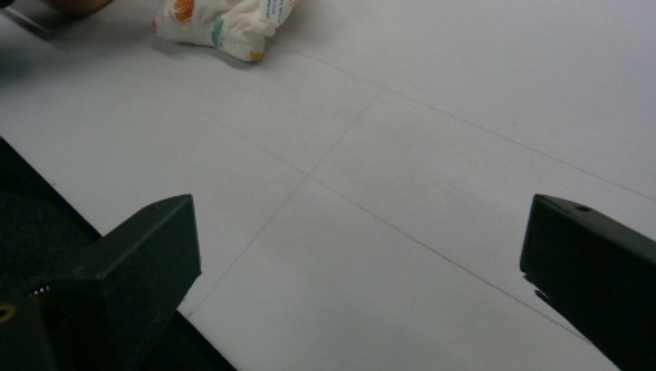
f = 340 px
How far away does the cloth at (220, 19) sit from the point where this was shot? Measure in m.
0.265 meters or so.
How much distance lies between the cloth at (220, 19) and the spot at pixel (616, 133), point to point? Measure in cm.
About 29.0 centimeters.
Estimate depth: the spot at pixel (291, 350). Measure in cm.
Maybe 16.8 centimeters.
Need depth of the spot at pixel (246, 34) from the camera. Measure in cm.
The spot at pixel (246, 34) sits about 25.8 centimeters away.
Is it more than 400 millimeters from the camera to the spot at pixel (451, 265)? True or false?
False.
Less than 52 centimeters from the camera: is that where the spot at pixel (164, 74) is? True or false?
True.
